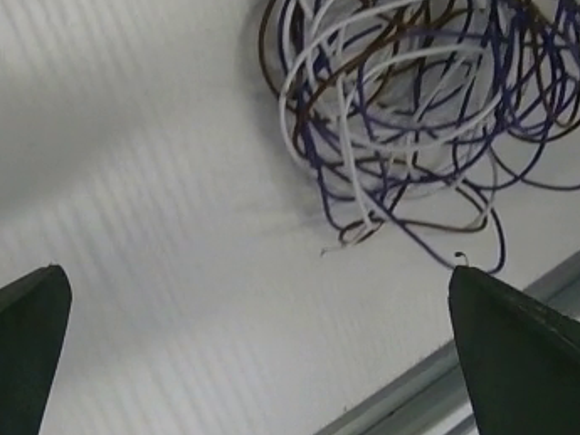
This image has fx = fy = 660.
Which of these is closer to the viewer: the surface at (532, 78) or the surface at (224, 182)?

The surface at (224, 182).

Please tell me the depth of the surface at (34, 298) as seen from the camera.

126 mm.

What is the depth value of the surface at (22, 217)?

191 mm.

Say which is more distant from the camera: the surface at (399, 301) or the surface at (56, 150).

The surface at (399, 301).

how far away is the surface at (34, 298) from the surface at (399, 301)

189 mm.

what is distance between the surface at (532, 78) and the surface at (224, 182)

154 mm.

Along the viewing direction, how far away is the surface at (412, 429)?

321 mm.

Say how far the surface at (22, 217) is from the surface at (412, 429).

215 mm.

